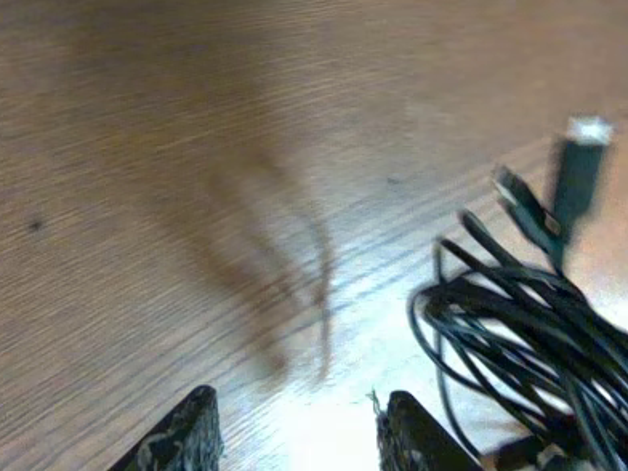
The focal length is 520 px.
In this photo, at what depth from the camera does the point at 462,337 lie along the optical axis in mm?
177

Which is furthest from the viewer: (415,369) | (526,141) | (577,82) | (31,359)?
(577,82)

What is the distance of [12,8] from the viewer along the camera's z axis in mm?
164

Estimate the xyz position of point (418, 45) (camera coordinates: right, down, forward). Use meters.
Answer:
(0.058, -0.105, 0.286)

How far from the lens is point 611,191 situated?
44.8 centimetres

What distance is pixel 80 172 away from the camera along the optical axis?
0.18 m

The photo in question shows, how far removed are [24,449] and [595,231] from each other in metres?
0.43

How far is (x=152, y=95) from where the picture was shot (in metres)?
0.19

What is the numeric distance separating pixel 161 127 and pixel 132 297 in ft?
0.21

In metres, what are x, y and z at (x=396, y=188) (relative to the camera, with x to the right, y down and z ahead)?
(0.044, -0.025, 0.278)

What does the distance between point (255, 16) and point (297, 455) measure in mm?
198

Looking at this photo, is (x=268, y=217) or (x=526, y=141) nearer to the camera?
(x=268, y=217)

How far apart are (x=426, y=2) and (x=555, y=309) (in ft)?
0.66

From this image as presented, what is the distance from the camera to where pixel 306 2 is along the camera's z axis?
238 mm

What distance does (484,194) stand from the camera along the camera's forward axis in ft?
1.08

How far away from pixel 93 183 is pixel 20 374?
0.07m

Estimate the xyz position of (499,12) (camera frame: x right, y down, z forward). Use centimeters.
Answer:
(12.0, -14.5, 33.4)

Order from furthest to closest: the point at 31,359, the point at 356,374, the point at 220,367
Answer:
the point at 356,374, the point at 220,367, the point at 31,359

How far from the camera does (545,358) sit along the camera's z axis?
16.1 cm

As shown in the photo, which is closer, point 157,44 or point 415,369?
point 157,44

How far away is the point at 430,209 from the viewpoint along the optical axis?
296 mm

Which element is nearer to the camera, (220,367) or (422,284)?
(220,367)

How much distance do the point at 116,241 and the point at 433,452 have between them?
148mm
